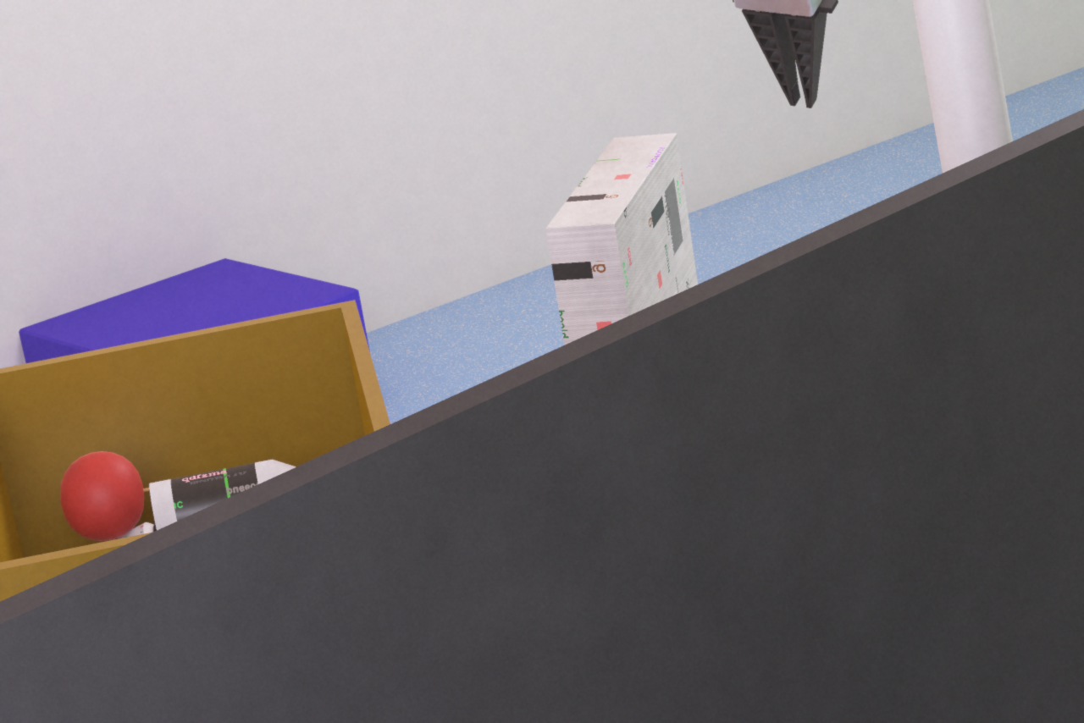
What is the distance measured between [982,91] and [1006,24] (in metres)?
3.648

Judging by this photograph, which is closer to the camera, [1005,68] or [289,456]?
[289,456]

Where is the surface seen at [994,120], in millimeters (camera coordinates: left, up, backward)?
(-338, 180, -2125)

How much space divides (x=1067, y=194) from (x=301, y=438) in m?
0.807

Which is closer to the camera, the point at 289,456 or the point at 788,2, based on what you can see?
the point at 289,456

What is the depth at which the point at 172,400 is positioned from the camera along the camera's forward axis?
2.172 meters

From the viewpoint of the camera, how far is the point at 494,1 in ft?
16.297

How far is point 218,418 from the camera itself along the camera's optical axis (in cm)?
218.2

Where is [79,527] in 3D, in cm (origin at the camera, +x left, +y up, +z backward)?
(33.0, -11.8, -202.7)

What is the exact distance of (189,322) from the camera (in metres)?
4.463

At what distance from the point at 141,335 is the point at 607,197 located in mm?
2399

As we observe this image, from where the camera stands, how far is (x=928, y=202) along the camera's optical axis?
4.880 feet

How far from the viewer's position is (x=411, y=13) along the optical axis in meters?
4.874

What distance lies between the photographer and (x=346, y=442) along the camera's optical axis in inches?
86.78

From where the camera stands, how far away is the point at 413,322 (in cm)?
496.3

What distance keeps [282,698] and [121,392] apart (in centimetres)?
94.2

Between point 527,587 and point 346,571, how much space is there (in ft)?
0.362

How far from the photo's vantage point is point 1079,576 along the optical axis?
5.340 ft

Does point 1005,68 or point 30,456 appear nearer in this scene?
point 30,456

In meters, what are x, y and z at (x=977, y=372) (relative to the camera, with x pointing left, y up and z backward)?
(-0.236, -0.006, -1.537)

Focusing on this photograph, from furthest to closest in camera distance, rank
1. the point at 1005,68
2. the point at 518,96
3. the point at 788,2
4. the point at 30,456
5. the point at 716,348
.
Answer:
the point at 1005,68 > the point at 518,96 > the point at 788,2 > the point at 30,456 > the point at 716,348

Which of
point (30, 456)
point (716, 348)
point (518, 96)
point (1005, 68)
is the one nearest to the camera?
point (716, 348)

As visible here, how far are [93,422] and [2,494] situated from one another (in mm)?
90
